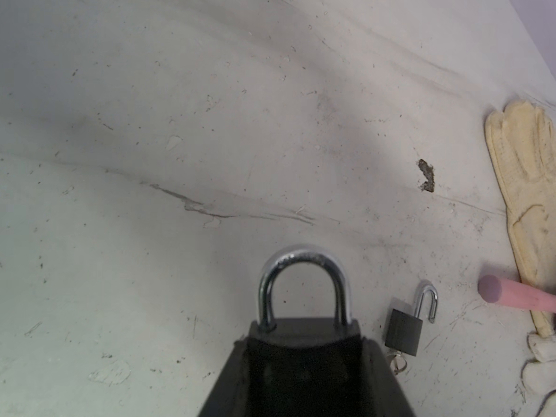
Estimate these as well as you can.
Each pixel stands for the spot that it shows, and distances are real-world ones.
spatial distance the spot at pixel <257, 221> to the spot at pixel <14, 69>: 16.0 centimetres
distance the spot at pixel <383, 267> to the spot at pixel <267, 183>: 12.2 centimetres
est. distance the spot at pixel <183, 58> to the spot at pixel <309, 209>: 13.4 centimetres
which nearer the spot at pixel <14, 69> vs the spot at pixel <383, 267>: the spot at pixel <14, 69>
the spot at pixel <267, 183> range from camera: 23.5 centimetres
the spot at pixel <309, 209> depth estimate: 24.7 centimetres
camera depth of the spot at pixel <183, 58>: 21.7 centimetres
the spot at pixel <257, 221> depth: 23.1 centimetres
